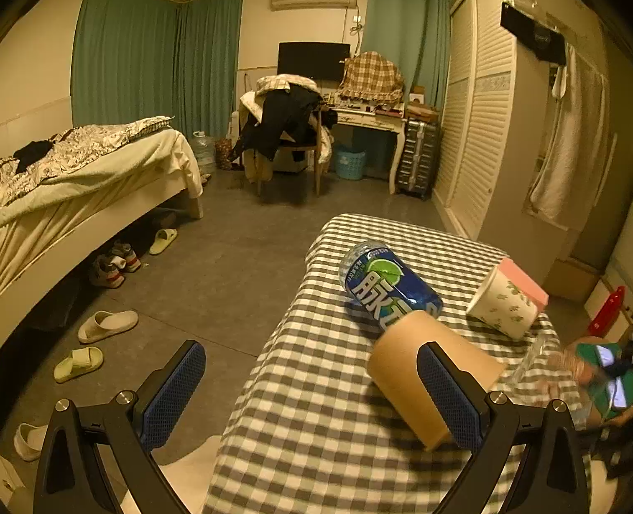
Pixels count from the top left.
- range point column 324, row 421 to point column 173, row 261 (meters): 1.238
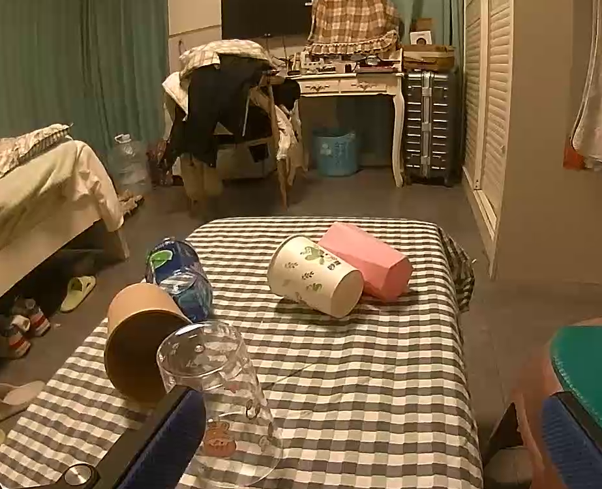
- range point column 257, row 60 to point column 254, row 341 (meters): 1.731
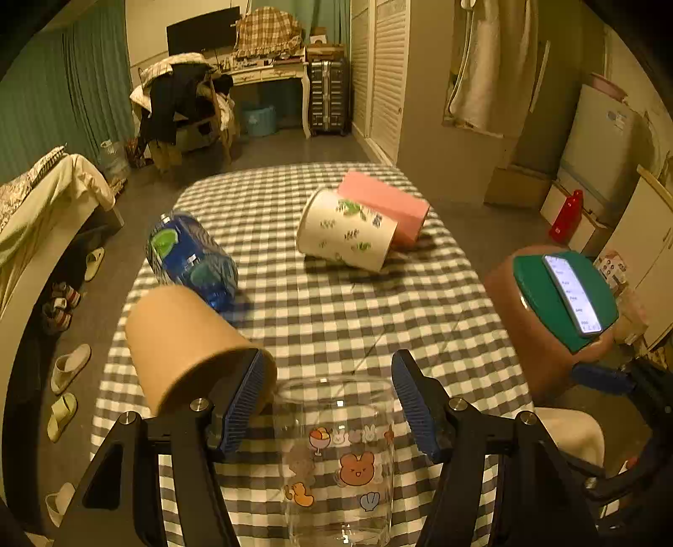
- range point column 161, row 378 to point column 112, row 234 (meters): 1.736
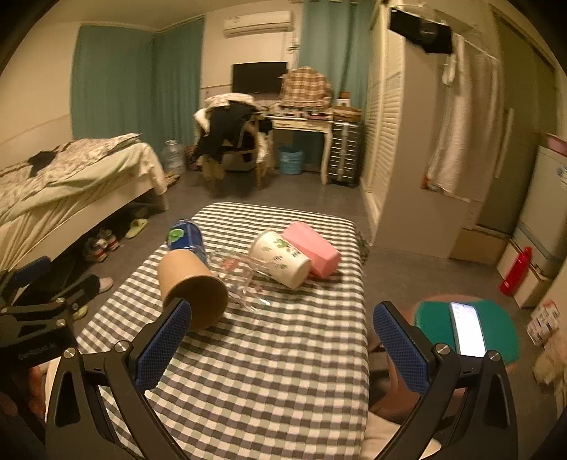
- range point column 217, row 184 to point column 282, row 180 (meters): 0.719
